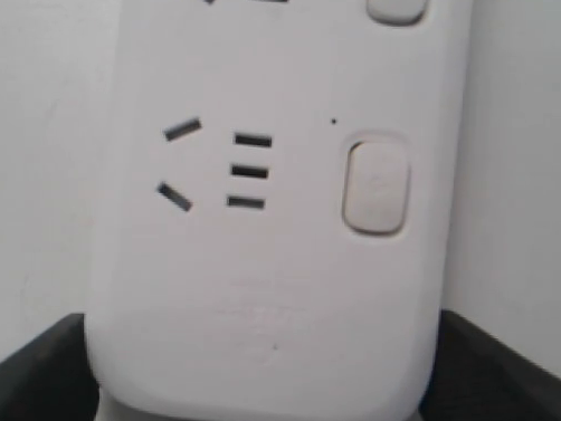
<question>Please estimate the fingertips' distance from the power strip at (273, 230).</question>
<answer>roughly 34 mm</answer>
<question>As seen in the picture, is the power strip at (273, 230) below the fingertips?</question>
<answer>no</answer>
